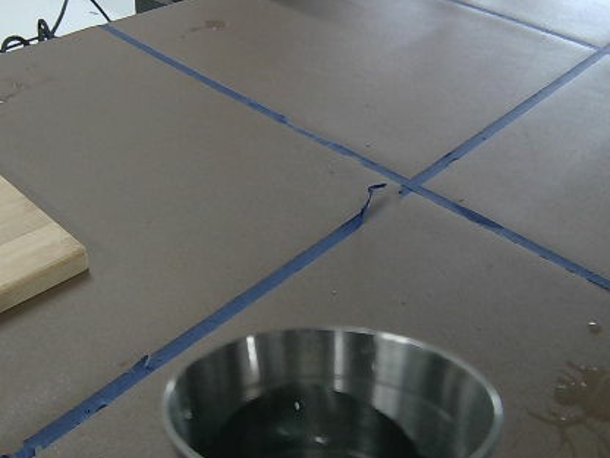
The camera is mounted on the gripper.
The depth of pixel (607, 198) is 21.6 in.
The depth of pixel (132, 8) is 40.8 in.
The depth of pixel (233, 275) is 17.0 in.
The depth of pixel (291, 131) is 23.1 in.
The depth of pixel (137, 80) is 24.9 in.
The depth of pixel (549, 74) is 28.9 in.
